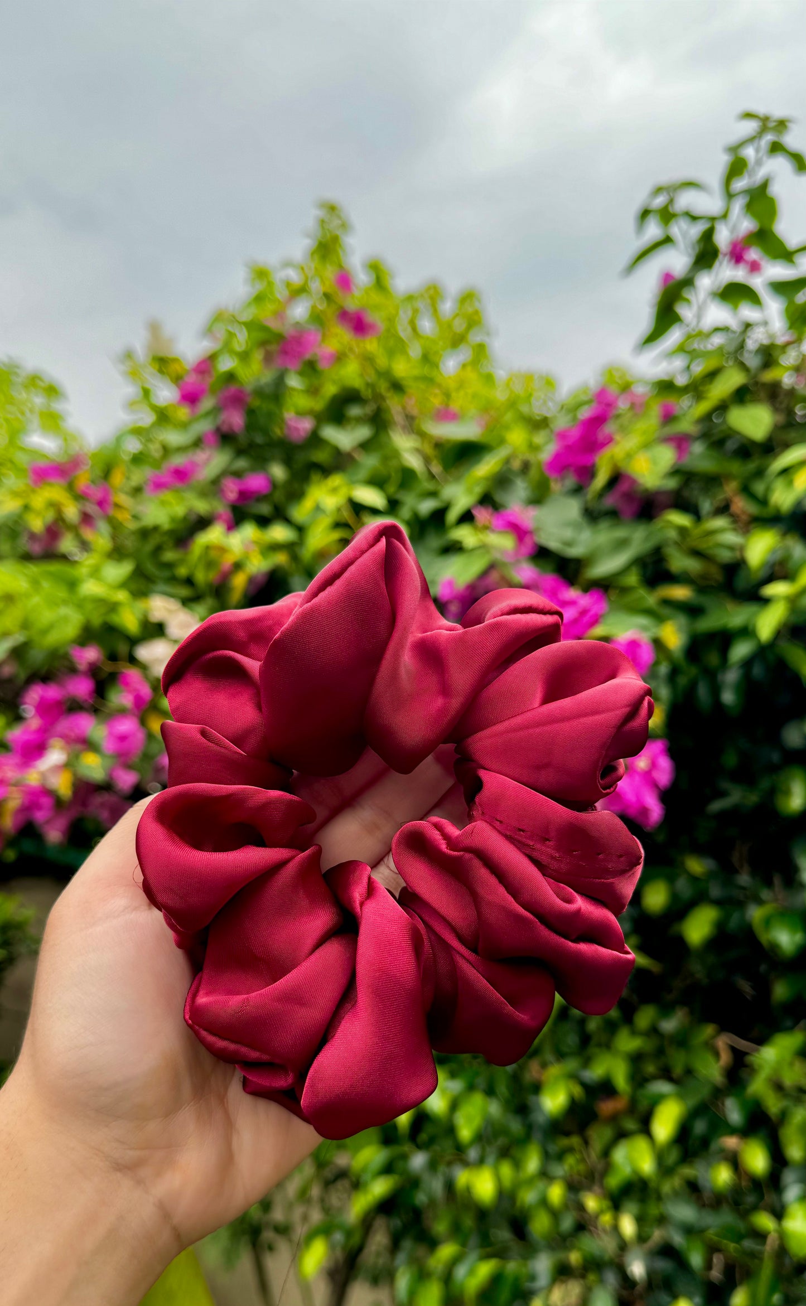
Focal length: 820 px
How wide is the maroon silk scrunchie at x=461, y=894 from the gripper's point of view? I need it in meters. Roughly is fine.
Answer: It measures about 0.12m.
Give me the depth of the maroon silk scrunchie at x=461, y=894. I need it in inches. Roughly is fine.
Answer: About 7in.
